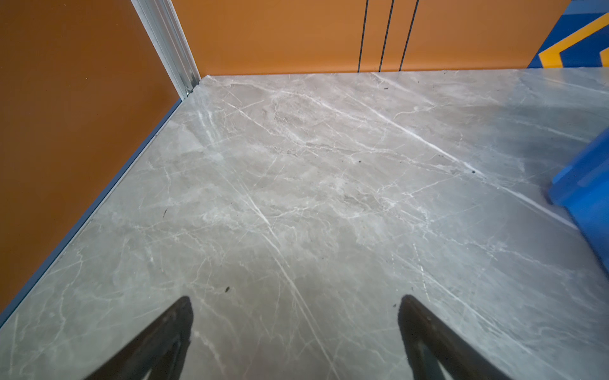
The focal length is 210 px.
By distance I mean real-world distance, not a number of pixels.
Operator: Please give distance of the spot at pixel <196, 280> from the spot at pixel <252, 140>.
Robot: approximately 16.5 centimetres
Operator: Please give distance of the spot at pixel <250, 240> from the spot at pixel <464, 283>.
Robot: approximately 16.7 centimetres
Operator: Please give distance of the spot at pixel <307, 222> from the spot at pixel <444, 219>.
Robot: approximately 12.0 centimetres
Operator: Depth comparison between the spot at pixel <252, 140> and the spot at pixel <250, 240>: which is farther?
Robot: the spot at pixel <252, 140>
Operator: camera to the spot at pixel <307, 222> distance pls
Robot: approximately 19.5 centimetres
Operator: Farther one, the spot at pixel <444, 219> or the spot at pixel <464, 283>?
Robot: the spot at pixel <444, 219>
